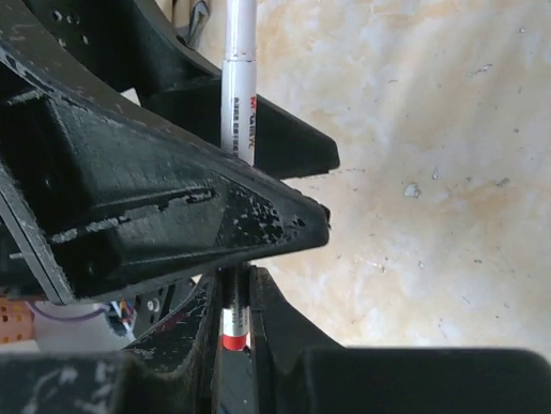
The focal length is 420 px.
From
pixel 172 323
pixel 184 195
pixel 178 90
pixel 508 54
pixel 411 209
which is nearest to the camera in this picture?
pixel 172 323

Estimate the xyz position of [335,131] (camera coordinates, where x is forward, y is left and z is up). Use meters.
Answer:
(0.263, -0.037, 0.047)

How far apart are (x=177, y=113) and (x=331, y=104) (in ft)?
0.40

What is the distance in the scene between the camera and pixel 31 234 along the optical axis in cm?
11.3

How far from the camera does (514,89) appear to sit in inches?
7.54

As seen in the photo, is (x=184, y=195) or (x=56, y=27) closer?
(x=184, y=195)

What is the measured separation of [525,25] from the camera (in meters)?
0.19

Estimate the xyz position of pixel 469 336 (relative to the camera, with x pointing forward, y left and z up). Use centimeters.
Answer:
(20.1, -9.2, -6.2)

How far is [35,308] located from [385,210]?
25.63 inches

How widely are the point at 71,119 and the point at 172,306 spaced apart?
1.038ft

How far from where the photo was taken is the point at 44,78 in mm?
97

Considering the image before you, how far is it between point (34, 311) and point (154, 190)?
0.69 meters

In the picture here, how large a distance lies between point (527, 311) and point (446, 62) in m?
0.12

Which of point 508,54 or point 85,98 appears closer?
point 85,98

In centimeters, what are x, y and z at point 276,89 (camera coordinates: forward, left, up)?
(30.1, 0.0, 8.3)

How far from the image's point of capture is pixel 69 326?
1.955 feet

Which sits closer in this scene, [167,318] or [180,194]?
[167,318]

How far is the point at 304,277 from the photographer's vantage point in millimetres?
278

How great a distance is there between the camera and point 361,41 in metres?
0.25

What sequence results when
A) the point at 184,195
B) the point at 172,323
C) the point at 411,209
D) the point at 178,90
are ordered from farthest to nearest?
the point at 411,209 > the point at 178,90 > the point at 184,195 > the point at 172,323

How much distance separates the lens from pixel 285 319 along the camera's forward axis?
0.10 m

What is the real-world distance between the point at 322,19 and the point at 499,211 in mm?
161

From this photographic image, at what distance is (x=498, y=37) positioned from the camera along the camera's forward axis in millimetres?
197
